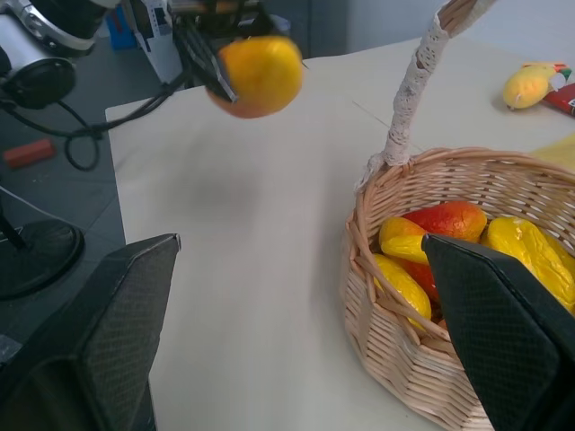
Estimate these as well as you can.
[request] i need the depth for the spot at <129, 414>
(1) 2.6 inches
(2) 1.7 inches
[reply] 1
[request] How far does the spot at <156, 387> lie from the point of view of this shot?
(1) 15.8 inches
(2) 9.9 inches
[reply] 2
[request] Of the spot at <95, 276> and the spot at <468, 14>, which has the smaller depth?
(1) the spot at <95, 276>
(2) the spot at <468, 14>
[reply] 1
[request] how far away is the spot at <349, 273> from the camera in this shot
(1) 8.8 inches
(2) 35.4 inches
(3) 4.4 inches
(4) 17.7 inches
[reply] 1
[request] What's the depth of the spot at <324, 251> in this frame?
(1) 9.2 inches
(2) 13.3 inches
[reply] 2
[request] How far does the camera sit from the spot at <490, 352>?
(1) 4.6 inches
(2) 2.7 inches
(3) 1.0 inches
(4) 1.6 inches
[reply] 2
